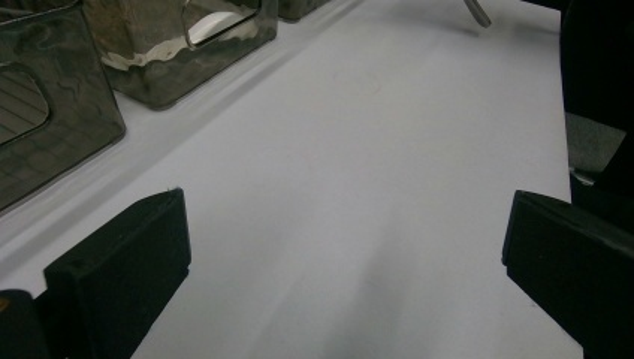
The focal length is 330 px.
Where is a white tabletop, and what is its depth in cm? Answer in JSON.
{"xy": [359, 148], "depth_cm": 21.8}
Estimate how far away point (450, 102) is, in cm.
26.8
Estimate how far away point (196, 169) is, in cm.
19.0
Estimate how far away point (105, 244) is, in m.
0.06
